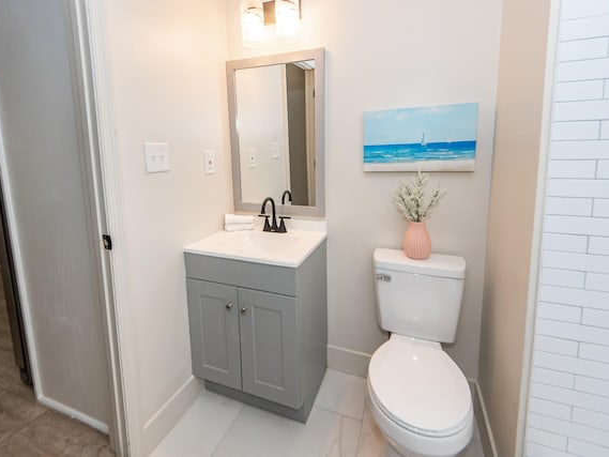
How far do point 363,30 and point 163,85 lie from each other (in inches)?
38.3

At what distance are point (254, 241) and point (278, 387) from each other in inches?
30.8

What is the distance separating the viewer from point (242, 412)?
5.38 feet

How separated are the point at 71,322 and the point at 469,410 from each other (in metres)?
1.69

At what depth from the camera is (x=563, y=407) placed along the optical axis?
0.95m

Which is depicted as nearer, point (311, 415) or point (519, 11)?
point (519, 11)

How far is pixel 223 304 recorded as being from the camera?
1.55m

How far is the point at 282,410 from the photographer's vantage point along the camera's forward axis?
5.25 feet

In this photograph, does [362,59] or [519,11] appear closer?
[519,11]

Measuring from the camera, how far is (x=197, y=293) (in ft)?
5.24

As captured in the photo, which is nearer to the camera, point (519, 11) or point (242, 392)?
point (519, 11)

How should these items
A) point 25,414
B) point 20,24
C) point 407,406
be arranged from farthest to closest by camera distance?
point 25,414 > point 20,24 > point 407,406

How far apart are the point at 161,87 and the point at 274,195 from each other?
792 mm

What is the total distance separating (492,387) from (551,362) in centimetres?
49

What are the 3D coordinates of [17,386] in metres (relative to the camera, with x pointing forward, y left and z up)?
(1.82, 1.61, -0.89)

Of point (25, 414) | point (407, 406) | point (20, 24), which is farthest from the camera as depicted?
point (25, 414)

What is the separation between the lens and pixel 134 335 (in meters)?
1.33

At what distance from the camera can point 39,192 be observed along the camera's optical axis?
142 centimetres

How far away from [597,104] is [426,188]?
77cm

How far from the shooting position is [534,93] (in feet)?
3.10

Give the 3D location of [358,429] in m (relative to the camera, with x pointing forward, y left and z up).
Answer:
(1.52, -0.26, -0.97)

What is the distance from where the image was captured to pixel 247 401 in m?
1.69

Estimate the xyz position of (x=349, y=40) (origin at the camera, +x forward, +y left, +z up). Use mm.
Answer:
(1570, -225, 938)
